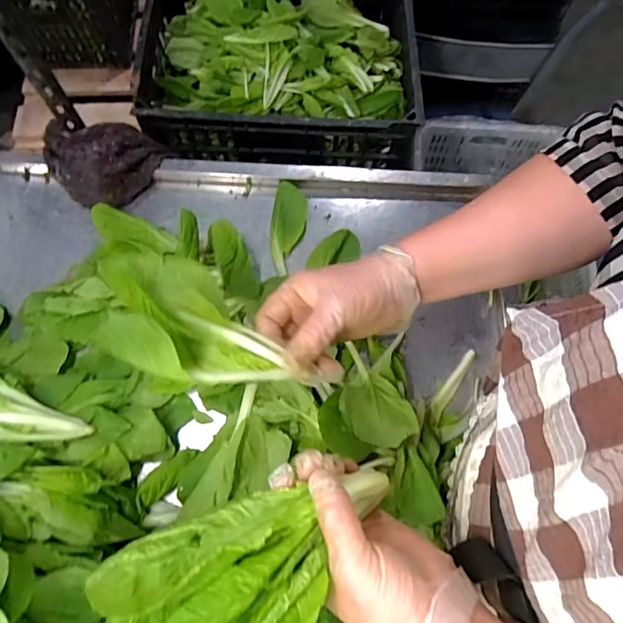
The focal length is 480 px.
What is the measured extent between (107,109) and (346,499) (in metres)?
1.49

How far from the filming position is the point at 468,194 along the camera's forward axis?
58.7 cm

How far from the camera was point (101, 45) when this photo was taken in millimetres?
1409

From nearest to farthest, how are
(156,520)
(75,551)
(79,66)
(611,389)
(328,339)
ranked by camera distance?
(611,389) < (328,339) < (75,551) < (156,520) < (79,66)

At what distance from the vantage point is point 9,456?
1.400 feet

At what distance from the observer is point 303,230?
578 millimetres

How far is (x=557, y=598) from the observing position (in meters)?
0.27

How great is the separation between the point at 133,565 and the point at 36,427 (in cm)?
22.2

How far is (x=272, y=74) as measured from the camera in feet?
2.56

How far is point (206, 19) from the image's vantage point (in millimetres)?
799

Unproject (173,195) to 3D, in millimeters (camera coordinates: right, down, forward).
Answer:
(-170, -144, 598)

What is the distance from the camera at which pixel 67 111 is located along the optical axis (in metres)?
0.55

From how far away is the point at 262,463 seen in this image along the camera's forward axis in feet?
1.49

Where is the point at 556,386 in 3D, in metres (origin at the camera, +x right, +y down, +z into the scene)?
(0.127, 0.039, 0.245)

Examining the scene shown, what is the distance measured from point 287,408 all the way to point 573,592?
0.27 meters

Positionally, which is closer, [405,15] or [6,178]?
[6,178]

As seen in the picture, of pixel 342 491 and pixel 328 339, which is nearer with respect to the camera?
pixel 342 491

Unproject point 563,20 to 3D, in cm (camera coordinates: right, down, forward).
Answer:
(58.3, -67.2, 107.4)

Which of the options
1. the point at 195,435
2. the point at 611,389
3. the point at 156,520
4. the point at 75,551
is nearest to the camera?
the point at 611,389

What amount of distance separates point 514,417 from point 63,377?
0.43m

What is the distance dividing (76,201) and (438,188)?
1.446 ft

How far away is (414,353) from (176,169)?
0.36 metres

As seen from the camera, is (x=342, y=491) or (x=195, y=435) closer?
(x=342, y=491)
